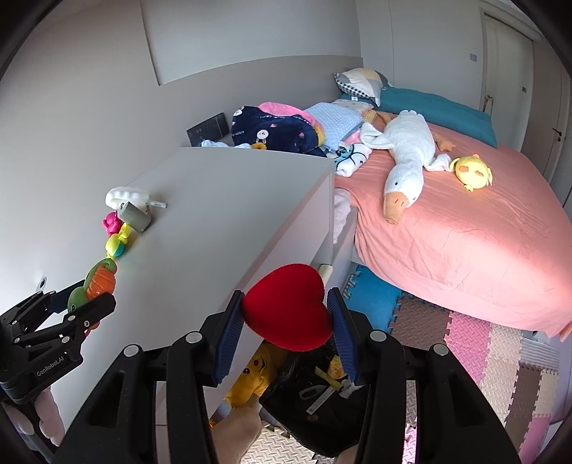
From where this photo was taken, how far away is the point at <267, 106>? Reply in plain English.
0.659 m or so.

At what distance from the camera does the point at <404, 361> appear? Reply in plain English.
Looks like 0.059 m.

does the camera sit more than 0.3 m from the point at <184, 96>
Yes.

